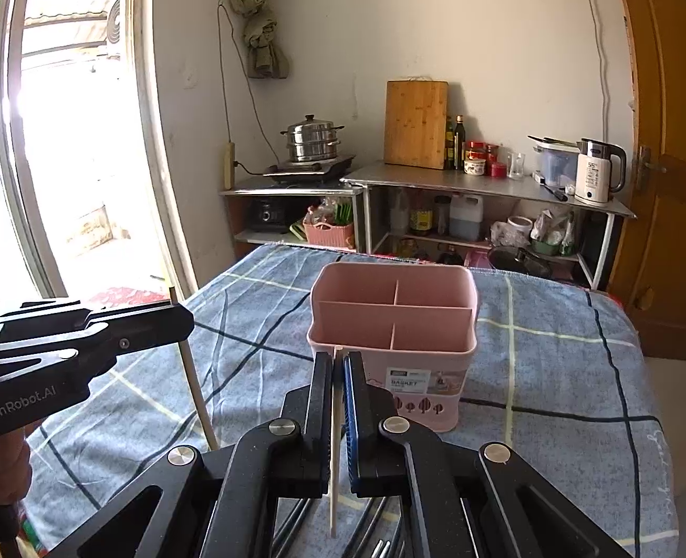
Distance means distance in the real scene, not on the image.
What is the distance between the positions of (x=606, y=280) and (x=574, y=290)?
3.104 feet

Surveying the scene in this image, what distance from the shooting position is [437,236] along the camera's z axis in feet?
4.948

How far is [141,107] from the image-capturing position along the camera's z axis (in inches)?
40.38

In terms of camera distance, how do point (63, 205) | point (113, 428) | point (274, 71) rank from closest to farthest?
point (113, 428) < point (274, 71) < point (63, 205)

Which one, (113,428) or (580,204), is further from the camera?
(580,204)

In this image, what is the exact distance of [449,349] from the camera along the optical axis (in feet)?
0.952

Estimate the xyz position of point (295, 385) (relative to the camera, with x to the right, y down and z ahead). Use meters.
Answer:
(-0.055, 0.125, 0.362)

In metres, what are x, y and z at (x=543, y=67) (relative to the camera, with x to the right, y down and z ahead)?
(0.928, -0.970, 1.030)

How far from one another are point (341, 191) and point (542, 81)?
1.096 metres

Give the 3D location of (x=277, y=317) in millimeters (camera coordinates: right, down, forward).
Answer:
(-99, 57, 476)

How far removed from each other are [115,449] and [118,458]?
14mm

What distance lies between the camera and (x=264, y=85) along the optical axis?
154.5cm

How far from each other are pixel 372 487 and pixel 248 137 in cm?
174.4

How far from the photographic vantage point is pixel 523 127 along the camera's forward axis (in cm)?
121.4

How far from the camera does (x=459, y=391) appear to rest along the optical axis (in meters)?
0.267

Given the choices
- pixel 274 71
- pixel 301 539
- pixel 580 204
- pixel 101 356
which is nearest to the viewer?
pixel 101 356

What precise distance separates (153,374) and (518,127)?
5.281ft

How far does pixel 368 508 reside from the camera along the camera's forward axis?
22.3 cm

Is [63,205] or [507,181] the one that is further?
[63,205]

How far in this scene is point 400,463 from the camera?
0.068 meters

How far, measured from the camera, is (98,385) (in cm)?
34.7

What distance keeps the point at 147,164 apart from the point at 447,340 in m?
1.387

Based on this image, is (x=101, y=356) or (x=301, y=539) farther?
(x=301, y=539)
